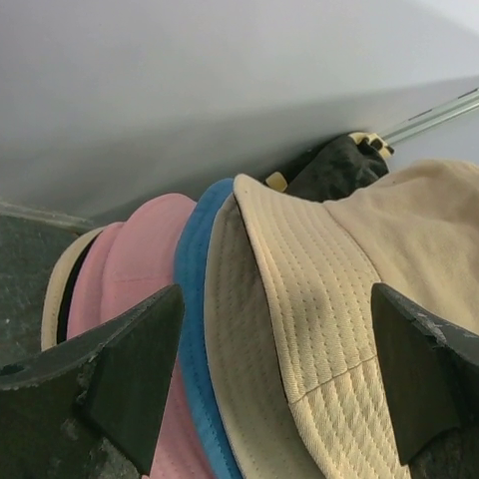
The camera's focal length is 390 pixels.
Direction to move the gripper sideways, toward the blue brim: left.
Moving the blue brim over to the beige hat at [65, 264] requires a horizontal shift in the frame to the left.
